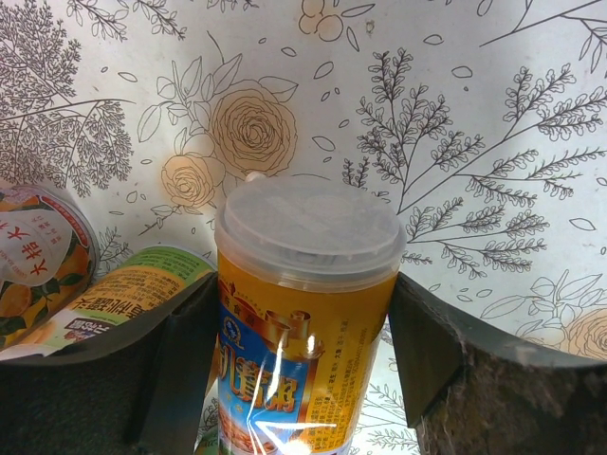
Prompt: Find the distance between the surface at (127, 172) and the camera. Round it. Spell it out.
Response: Eighteen centimetres.

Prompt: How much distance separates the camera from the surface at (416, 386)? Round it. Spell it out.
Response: Eleven centimetres.

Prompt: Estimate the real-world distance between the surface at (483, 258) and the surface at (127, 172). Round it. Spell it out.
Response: Seventeen centimetres.

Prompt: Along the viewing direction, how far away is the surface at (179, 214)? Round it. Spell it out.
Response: Eighteen centimetres.

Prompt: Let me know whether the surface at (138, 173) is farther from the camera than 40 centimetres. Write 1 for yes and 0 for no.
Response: 0

